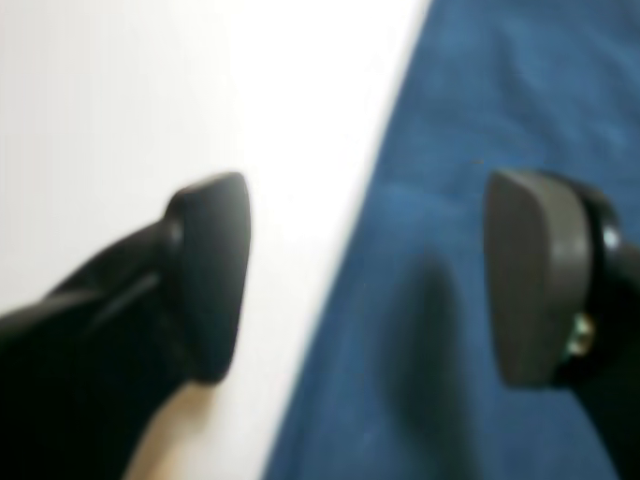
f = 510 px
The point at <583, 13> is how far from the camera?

6.7 in.

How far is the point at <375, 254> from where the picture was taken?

6.6 in.

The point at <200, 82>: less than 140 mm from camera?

Nope.

